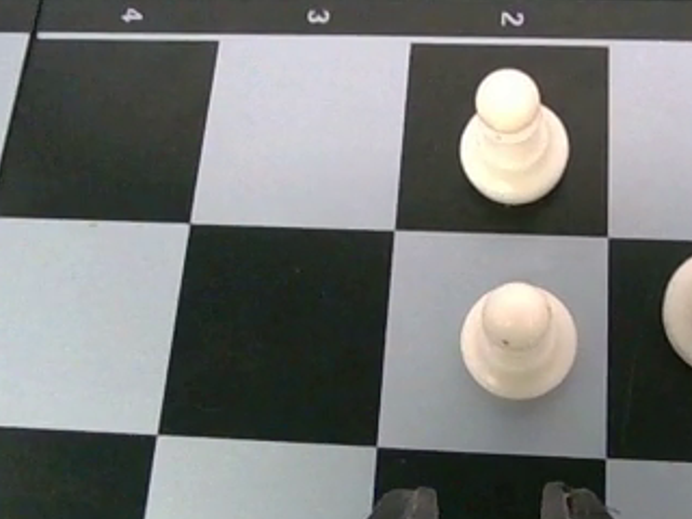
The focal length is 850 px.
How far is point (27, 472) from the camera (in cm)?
11.9
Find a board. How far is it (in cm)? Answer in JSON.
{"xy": [143, 249], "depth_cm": 12.8}
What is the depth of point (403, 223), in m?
0.127
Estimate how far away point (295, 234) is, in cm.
12.8
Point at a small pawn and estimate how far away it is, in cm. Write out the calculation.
Position in the image: (513, 145)
Edge pixels: (470, 123), (568, 157)
Span in pixels = sqrt((568 - 470)**2 + (157 - 123)**2) = 104 px
Physical span ~ 1.5 cm
Distance = focal length * physical span / span in pixels = 850 * 1.5 / 104 = 12.3 cm
